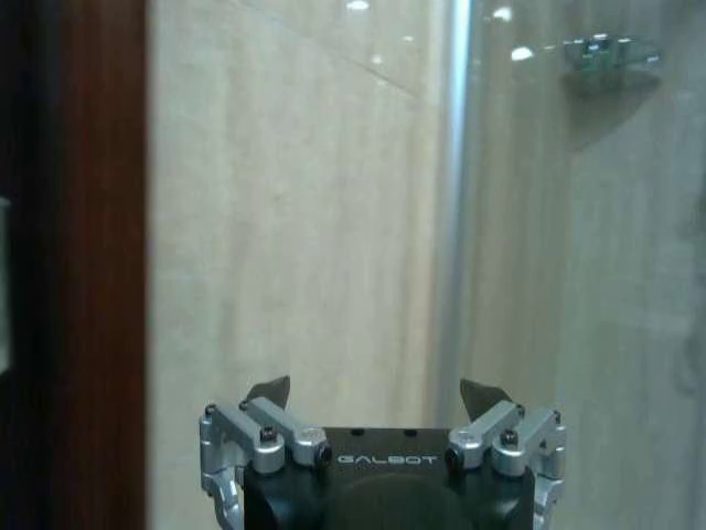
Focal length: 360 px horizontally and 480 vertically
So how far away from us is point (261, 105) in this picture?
approximately 16.2 inches
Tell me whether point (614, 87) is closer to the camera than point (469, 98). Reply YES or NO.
NO
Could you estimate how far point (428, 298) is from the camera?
approximately 27.3 inches
